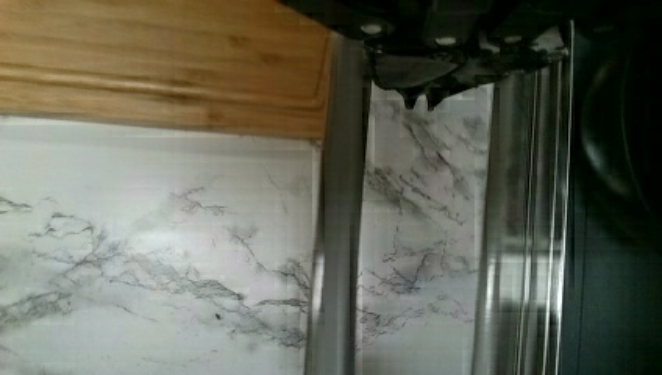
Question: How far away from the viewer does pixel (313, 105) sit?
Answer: I'd estimate 294 mm.

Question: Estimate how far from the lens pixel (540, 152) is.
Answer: It's 310 mm away.

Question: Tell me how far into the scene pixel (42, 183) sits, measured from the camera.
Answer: Roughly 274 mm.

